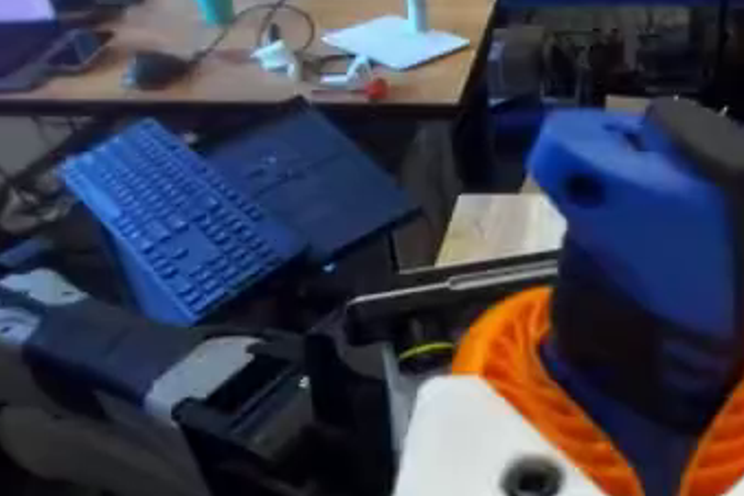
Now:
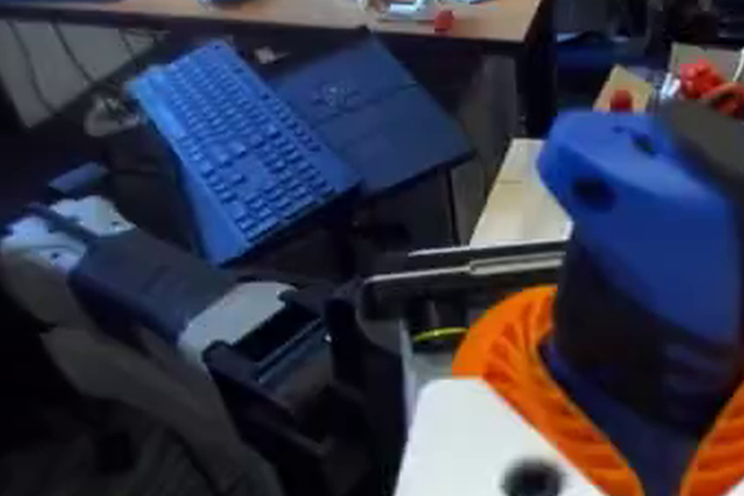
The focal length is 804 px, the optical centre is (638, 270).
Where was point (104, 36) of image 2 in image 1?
[19, 127]
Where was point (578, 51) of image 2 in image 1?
[510, 113]
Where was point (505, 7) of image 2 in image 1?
[437, 72]
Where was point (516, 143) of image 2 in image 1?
[462, 198]
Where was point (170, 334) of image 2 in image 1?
[135, 395]
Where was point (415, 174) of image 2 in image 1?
[363, 235]
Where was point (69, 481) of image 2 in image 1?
out of view
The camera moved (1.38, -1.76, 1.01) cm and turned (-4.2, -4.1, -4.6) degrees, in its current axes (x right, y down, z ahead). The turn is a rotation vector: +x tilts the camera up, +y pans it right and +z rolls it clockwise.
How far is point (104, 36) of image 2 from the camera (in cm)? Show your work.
In image 1: (19, 127)
Lens distortion: small
With the camera's turn undone = (19, 127) rotated by (4.2, 4.1, 4.6) degrees = (111, 28)
Disparity in y = 28 - 36 = -8 px, too small to triangulate
Estimated depth ≈ 263.2 cm
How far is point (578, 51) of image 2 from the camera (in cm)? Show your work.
In image 1: (510, 113)
Lens distortion: small
With the camera's turn undone = (510, 113) rotated by (4.2, 4.1, 4.6) degrees = (582, 45)
Disparity in y = 45 - 51 = -6 px, too small to triangulate
Estimated depth ≈ 270.7 cm
